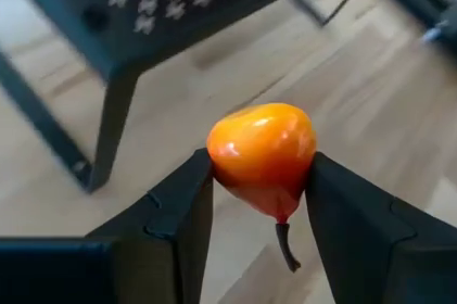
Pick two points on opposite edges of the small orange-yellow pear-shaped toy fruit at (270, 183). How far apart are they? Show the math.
Real size ≈ 2.5 cm
Endpoints: (215, 176), (303, 188)
Size in pixels = √((303 − 215)² + (188 − 176)²) = 89 px
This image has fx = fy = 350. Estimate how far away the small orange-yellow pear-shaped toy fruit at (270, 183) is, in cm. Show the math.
Distance from the camera = focal length × real size / size in pixels = 350 × 2.5 / 89 = 9.8 cm
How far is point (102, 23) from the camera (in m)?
0.127
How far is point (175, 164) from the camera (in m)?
0.257
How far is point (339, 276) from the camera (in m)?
0.080
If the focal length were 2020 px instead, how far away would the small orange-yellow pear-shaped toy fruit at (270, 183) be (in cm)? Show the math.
Distance from the camera = focal length × real size / size in pixels = 2020 × 2.5 / 89 = 56.7 cm
